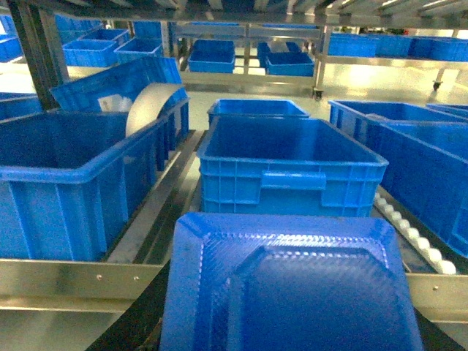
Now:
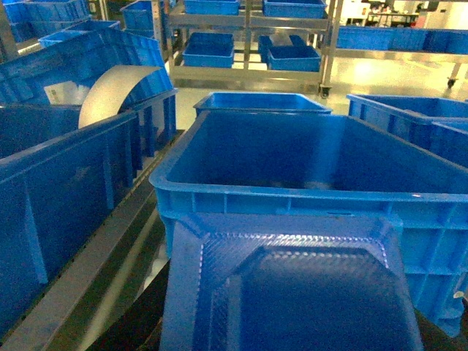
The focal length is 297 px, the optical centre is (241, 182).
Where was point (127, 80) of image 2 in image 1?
[162, 94]
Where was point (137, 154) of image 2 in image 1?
[166, 148]
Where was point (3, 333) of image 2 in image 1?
[111, 244]
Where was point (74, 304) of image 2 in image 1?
[149, 230]
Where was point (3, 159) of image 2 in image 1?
[114, 147]
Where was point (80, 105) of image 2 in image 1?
[125, 112]
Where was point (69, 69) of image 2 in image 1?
[117, 86]
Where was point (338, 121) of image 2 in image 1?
[313, 124]
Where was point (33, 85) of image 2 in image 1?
[90, 98]
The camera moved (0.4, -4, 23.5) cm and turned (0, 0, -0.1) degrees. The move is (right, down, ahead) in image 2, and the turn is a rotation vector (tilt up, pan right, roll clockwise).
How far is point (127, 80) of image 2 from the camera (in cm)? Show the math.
Same point in image 1: (162, 94)
Lens distortion: small
With the camera's turn undone = (162, 94) rotated by (0, 0, 0.1) degrees = (162, 94)
Parallax in x = 162 - 127 = 35 px
Pixels from centre = 162 - 241 = -79 px
Depth = (focal length · move right - pixels from centre · move ahead) / parallax = (297 · 0.4 - (-79) · 23.5) / 35 = (118.8 - (-1856.5)) / 35 = 1975.3 / 35 = 56.4 cm
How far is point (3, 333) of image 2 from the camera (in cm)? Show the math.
Same point in image 1: (111, 244)
Lens distortion: small
With the camera's turn undone = (111, 244) rotated by (0, 0, 0.1) degrees = (111, 244)
Parallax in x = 111 - 3 = 108 px
Pixels from centre = 111 - 241 = -130 px
Depth = (focal length · move right - pixels from centre · move ahead) / parallax = (297 · 0.4 - (-130) · 23.5) / 108 = (118.8 - (-3055)) / 108 = 3173.8 / 108 = 29.4 cm
